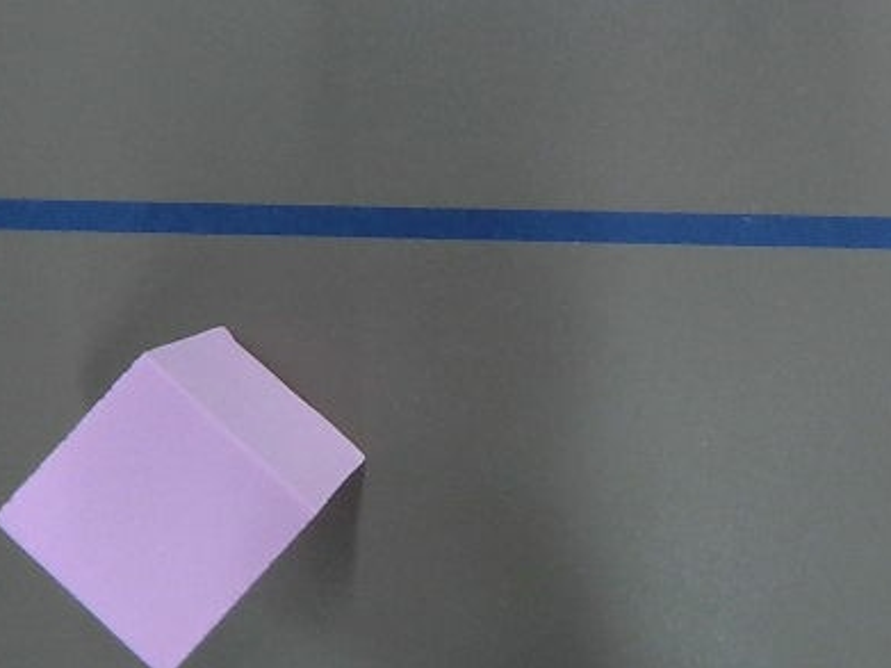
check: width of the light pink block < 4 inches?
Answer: Yes
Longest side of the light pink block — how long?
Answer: Maybe 3.4 inches.
